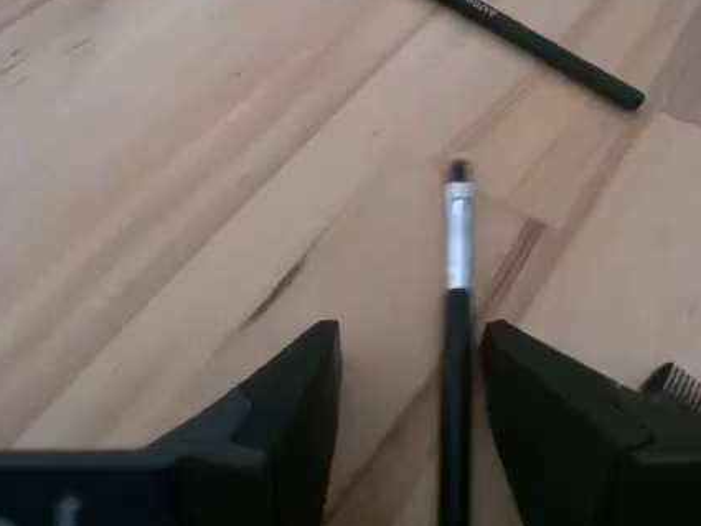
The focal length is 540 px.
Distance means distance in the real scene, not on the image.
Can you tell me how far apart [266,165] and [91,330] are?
0.186 feet

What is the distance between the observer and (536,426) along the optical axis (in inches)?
3.12

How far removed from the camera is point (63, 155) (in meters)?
0.144

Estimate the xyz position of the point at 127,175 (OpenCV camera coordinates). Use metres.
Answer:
(-0.057, -0.023, 0.139)

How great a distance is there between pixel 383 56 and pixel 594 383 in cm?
11.5

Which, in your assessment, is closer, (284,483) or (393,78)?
(284,483)

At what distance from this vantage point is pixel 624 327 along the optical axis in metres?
0.111

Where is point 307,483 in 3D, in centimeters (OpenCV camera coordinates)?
(-0.6, 3.1, 7.6)

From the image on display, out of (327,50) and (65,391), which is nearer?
(65,391)

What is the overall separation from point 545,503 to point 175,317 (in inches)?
3.21

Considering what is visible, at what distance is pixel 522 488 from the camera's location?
0.284 feet

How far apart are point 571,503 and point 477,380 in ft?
0.131

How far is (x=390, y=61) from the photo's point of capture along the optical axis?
0.155 m

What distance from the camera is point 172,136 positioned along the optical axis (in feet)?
0.476

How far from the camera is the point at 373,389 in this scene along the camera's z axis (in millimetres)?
107

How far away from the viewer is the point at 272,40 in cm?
16.2

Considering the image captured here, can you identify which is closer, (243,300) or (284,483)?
(284,483)
